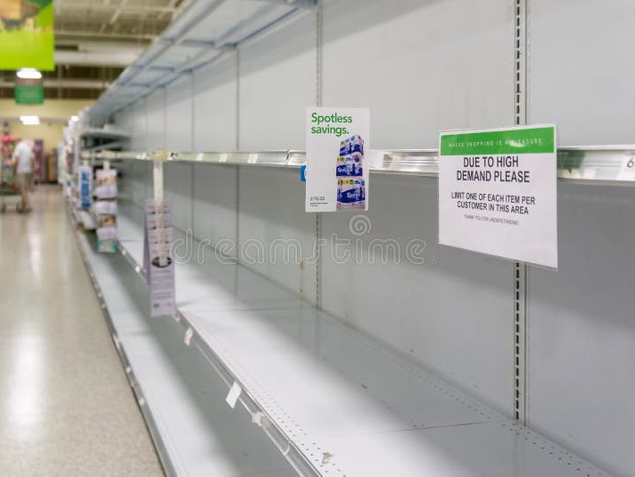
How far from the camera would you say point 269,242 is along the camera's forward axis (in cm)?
361

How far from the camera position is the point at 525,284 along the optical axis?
164 centimetres

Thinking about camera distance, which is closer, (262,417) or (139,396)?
(262,417)

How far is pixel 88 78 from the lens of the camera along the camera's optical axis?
23466mm

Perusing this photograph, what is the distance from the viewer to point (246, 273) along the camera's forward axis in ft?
12.8

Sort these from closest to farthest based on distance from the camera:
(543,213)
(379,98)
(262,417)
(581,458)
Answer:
(543,213)
(581,458)
(262,417)
(379,98)

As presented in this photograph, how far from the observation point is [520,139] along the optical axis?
3.81 ft

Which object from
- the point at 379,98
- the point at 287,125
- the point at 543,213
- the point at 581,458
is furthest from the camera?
the point at 287,125

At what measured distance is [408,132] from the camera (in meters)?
2.13

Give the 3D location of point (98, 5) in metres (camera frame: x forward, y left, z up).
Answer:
(11.30, 3.73, 3.96)

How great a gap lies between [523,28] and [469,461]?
1.02 metres

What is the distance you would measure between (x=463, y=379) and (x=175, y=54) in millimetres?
3403

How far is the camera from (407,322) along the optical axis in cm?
223

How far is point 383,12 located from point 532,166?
1317mm

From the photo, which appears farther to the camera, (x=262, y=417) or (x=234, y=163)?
(x=234, y=163)

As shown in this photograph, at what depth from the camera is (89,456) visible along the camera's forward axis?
3.17m

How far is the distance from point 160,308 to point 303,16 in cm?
150

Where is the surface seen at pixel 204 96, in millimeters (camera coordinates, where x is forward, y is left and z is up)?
(4961, 842, 1062)

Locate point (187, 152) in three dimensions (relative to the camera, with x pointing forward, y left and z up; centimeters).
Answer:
(357, 70, 46)

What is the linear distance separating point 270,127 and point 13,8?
5.53m

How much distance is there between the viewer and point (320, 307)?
9.80 feet

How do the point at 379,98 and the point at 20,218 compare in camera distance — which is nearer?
the point at 379,98

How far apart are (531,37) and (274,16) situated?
1907 millimetres
